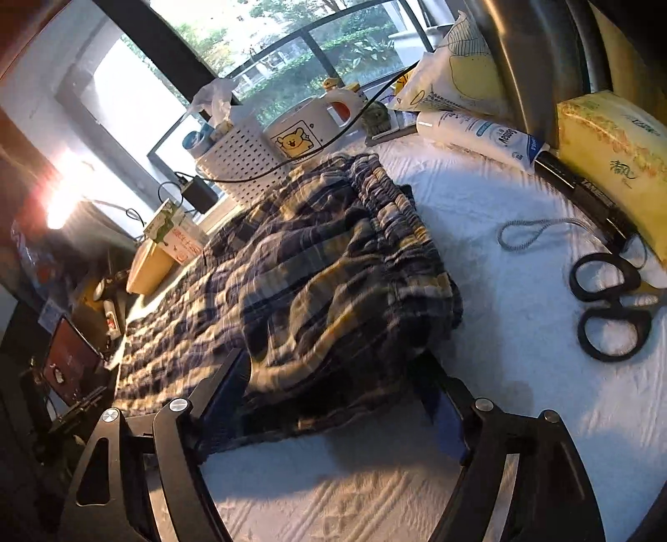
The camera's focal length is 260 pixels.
Which one is closer to the lens, the surface at (354,339) or the surface at (520,136), in this image?
(A) the surface at (354,339)
(B) the surface at (520,136)
Answer:
A
Compare the surface at (416,276) with the surface at (176,372): which one is closer to the camera?
(A) the surface at (176,372)
(B) the surface at (416,276)
Answer:
B
Which is further off, the surface at (354,300) or the surface at (344,238)?
(A) the surface at (344,238)
(B) the surface at (354,300)
Answer:
A
Work out how far the surface at (296,288) is from the camera's viewpoint.
(A) 14.2 centimetres
(B) 9.2 centimetres
Answer:
A
The surface at (344,238) to the surface at (176,372), how far?
(A) 5.3 centimetres
(B) 19.9 centimetres
(C) 10.3 centimetres
Answer:
B
How far apart, point to point, are the surface at (416,276) and the surface at (354,339)?
(A) 3.6 centimetres
(B) 2.0 centimetres
Answer:
A
